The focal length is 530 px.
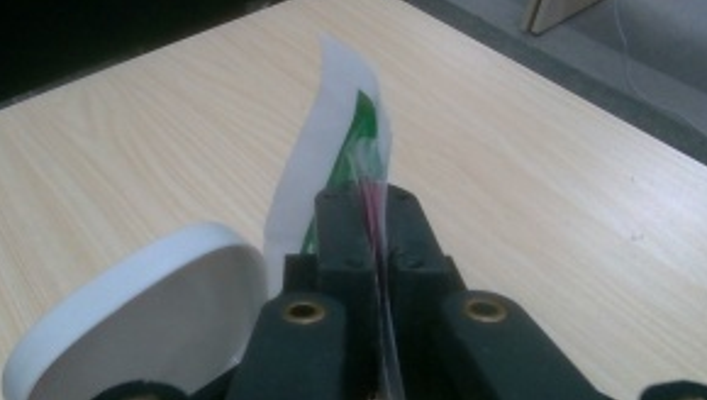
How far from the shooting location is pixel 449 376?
6.7cm

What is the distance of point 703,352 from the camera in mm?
326

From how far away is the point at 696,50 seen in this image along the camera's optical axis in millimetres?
1728

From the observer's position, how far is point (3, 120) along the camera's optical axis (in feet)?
1.33

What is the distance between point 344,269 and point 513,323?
0.081 ft

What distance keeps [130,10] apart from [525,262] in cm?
60.9

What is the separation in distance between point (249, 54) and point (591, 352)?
0.37 metres

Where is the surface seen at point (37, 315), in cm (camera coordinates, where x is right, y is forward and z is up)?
(-18.7, 30.1, -6.9)

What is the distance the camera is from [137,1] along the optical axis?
693 millimetres

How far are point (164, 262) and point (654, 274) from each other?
1.108 ft

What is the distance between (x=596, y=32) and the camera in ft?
5.77

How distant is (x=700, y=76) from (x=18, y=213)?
6.034 ft

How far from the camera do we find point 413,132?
1.423ft

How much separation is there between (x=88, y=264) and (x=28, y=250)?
4.4 cm

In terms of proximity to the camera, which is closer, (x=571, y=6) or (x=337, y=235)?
(x=337, y=235)

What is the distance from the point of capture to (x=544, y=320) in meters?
0.33

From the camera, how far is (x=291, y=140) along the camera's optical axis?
41.8cm

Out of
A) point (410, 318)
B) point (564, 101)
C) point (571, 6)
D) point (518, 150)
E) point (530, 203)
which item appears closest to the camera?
point (410, 318)

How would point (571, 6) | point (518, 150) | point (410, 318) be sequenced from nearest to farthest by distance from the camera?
point (410, 318) < point (518, 150) < point (571, 6)

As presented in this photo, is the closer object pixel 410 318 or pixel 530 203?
pixel 410 318

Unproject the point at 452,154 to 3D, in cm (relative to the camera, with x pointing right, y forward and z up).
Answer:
(7.6, 42.0, 3.5)

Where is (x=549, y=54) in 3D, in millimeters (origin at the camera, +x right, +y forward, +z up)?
(598, 1665, 446)

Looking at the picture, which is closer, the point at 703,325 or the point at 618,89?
the point at 703,325
